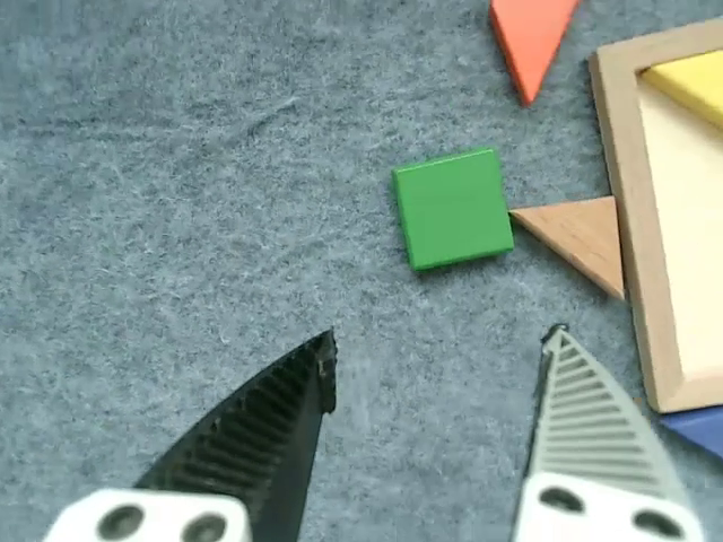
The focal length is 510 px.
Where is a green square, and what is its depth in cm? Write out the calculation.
Pixel: (450, 198)
Edges: (442, 158), (464, 259)
Span in the image = √((464 − 442)² + (259 − 158)²) = 103 px
Real span ≈ 3.5 cm
Distance = focal length × real span / span in the image = 510 × 3.5 / 103 = 17.3 cm
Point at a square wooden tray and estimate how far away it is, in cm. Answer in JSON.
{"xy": [681, 349], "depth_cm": 17.4}
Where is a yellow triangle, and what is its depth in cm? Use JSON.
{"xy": [691, 81], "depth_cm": 16.2}
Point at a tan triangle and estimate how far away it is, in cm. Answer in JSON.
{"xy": [578, 230], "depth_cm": 16.9}
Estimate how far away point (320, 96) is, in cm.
18.2
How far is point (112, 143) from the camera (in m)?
0.191
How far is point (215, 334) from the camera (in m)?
0.193
